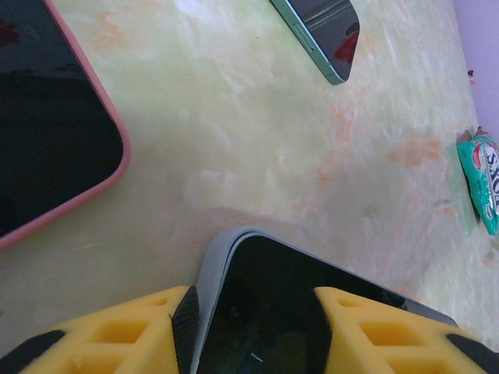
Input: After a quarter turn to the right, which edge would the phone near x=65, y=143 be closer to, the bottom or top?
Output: top
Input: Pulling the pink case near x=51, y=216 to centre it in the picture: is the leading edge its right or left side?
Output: right
